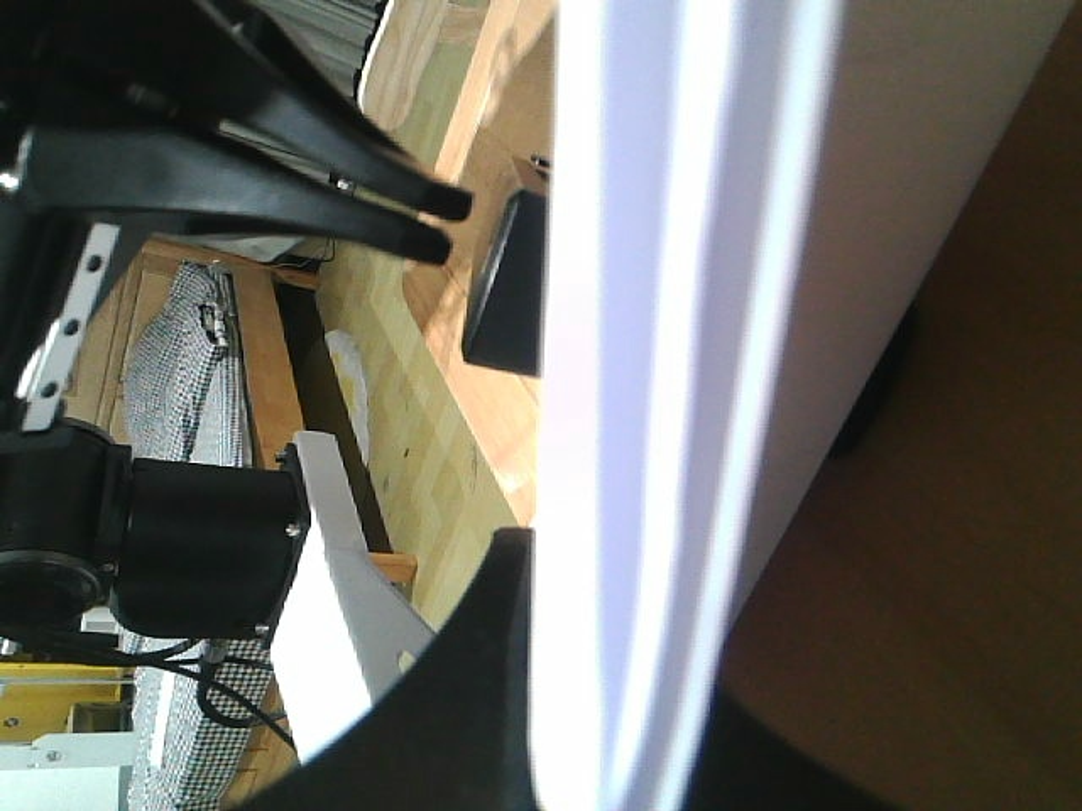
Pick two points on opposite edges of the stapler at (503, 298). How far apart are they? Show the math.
Actual size ≈ 2.9 cm
Endpoints: (500, 370), (509, 198)
Apparent size = √((509 − 500)² + (370 − 198)²) = 172 px
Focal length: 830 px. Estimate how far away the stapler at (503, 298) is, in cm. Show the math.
Distance = focal length × actual size / apparent size = 830 × 2.9 / 172 = 14.0 cm
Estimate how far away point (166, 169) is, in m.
0.14
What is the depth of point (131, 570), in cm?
41.9
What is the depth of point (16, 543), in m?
0.38
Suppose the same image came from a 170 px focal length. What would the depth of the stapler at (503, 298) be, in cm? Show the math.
Distance = focal length × actual size / apparent size = 170 × 2.9 / 172 = 2.9 cm
